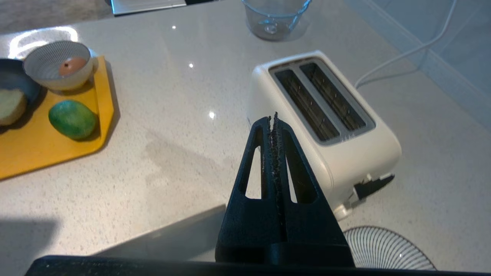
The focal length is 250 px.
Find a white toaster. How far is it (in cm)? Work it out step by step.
Position in the image: (302, 89)
Edge pixels: (264, 63), (376, 190)
Size in pixels = √((376 - 264)² + (190 - 63)²) = 169 px
Physical size ≈ 22.1 cm
Depth = focal length · physical size / size in pixels = 250 · 22.1 / 169 = 32.7 cm
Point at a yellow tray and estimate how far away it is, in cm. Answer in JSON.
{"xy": [36, 148], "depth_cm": 42.9}
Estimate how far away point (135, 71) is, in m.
0.55
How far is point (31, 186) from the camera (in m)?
0.39
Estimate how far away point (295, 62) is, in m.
0.36
